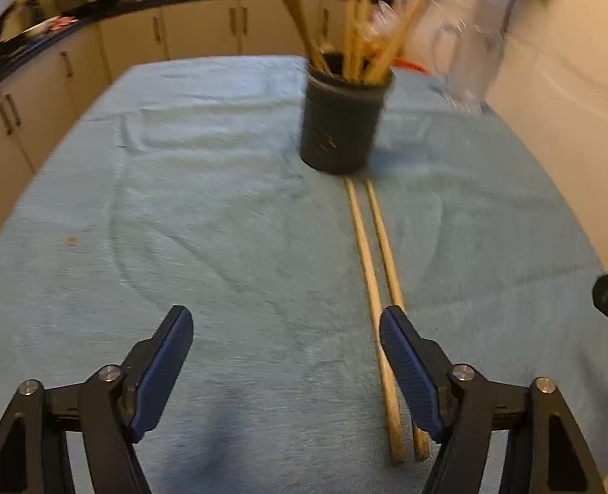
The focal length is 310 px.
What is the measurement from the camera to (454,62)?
16.28 inches

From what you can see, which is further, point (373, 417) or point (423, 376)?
point (373, 417)

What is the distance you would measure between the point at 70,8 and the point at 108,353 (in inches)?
67.03

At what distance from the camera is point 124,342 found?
0.17 metres

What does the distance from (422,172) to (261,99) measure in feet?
0.77

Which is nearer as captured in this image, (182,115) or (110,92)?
(182,115)

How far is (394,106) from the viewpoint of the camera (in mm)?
403

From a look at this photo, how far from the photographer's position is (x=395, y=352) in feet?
0.34

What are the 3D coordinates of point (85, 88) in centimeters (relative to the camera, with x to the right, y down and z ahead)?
(-101.2, -72.8, 102.1)

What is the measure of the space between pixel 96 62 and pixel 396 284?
164.7 centimetres

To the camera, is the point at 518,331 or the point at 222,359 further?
the point at 518,331

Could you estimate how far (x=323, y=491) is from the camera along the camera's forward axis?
5.26 inches

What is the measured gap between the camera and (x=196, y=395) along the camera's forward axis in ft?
0.53

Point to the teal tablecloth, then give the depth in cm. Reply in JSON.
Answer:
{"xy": [214, 221], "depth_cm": 24.5}

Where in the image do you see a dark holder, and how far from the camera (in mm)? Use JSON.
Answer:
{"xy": [343, 121], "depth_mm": 247}

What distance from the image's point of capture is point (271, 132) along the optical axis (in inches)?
13.02

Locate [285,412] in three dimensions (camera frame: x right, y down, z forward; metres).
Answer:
(-0.009, 0.098, 0.163)

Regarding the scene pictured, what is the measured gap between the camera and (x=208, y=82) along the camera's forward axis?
16.29 inches

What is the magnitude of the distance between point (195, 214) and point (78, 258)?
0.11m
